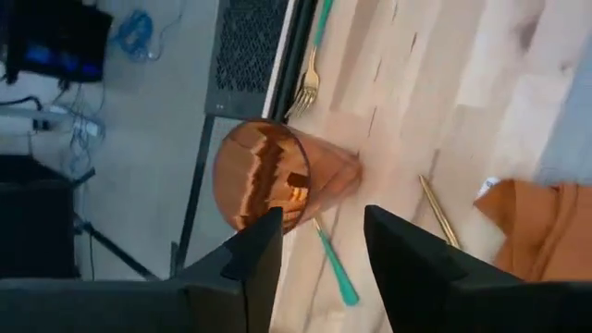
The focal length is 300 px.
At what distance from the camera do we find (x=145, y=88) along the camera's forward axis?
5.965 feet

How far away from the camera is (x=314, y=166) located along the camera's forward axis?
207 millimetres

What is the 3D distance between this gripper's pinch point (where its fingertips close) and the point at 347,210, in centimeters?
24.4

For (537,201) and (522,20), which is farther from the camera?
(522,20)

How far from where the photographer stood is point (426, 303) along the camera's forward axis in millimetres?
65

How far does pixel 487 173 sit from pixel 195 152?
4.994ft

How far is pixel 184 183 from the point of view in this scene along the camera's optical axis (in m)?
1.662

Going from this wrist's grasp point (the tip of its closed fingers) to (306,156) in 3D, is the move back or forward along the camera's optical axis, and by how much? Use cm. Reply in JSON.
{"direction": "forward", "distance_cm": 8.9}

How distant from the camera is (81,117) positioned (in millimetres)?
2181

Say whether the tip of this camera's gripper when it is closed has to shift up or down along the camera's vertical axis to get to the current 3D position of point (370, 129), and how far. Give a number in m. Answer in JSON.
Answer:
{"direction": "up", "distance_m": 0.064}

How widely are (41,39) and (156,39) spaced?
25.84 inches

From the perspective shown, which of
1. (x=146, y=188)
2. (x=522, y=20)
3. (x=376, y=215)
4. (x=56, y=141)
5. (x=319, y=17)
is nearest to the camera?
(x=376, y=215)

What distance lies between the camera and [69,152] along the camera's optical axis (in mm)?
2290

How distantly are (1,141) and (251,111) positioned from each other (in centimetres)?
301.8

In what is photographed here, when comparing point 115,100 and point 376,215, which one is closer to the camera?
point 376,215

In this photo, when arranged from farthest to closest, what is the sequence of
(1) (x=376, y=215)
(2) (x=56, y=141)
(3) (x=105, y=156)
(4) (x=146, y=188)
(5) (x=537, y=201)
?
(2) (x=56, y=141) > (3) (x=105, y=156) > (4) (x=146, y=188) > (5) (x=537, y=201) > (1) (x=376, y=215)

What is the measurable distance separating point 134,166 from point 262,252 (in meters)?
2.098

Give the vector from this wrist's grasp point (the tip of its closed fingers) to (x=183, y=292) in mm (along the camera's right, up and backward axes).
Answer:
(-23, 5, 76)

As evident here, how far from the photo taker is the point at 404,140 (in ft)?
1.031

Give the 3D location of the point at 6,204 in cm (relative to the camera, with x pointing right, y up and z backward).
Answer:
(-185.7, -22.6, -188.3)

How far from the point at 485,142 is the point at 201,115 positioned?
1.502 meters

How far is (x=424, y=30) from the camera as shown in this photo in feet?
0.993

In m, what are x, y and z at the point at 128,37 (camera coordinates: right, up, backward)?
(-1.091, 0.845, -1.900)

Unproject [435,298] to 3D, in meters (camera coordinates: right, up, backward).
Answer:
(0.029, -0.027, -0.062)

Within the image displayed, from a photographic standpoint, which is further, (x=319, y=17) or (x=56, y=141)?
(x=56, y=141)

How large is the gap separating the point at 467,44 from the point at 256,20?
20.07 inches

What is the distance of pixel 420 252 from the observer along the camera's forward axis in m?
0.069
